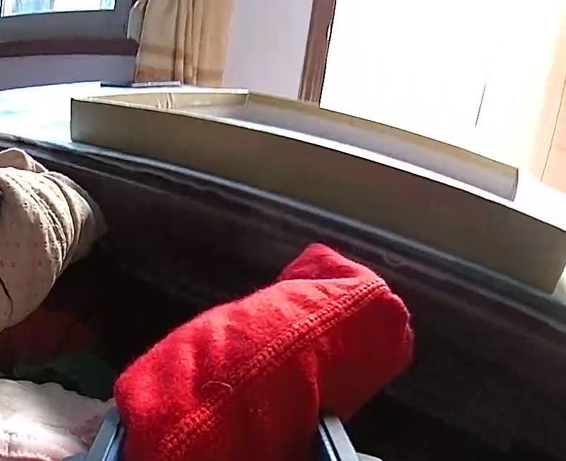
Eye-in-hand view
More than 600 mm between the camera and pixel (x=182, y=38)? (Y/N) Y
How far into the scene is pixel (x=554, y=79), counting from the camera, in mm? 1169 mm
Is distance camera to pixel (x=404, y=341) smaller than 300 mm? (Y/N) Y
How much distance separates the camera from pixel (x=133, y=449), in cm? 8.4 cm
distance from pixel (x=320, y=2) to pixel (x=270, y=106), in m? 0.951 m
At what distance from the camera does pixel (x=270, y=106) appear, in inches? 17.7 in
